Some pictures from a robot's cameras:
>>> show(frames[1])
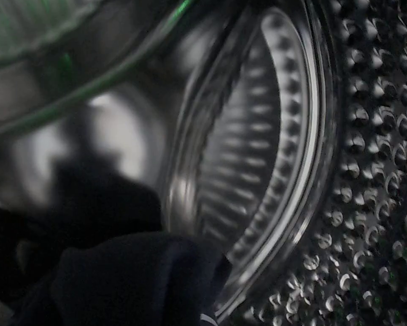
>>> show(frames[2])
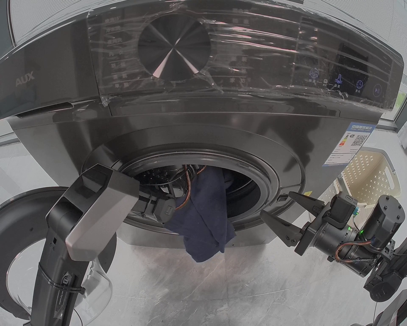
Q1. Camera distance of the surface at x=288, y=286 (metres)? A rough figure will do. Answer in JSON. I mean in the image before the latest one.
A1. {"value_m": 0.25}

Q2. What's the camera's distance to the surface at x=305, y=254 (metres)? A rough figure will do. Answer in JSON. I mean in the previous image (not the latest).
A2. {"value_m": 0.25}

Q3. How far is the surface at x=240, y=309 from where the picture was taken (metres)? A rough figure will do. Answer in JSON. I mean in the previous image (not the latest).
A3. {"value_m": 0.25}

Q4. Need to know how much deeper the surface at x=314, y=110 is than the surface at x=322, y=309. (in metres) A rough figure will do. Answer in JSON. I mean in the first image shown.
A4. {"value_m": 0.06}

